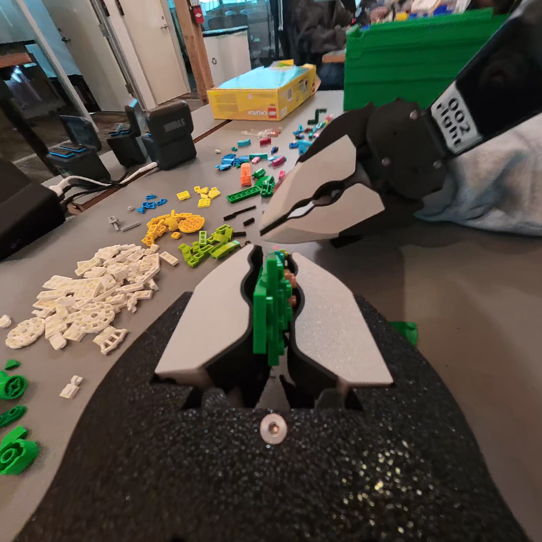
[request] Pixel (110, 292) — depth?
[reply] It's 0.210 m away.
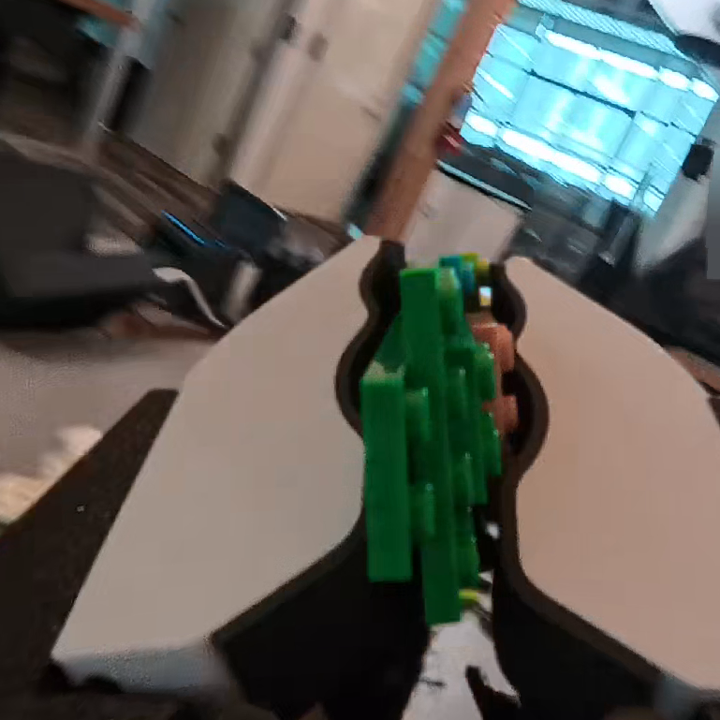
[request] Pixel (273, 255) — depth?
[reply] It's 0.619 m away.
